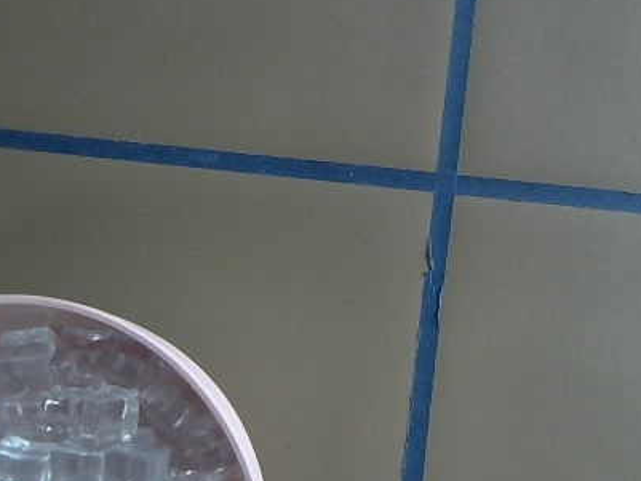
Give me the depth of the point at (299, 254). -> 37.6 cm
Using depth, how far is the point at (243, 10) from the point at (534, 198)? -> 17.8 cm
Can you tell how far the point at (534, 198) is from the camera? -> 36.1 cm
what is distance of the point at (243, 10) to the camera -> 38.3 cm
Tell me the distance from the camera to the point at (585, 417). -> 35.5 cm
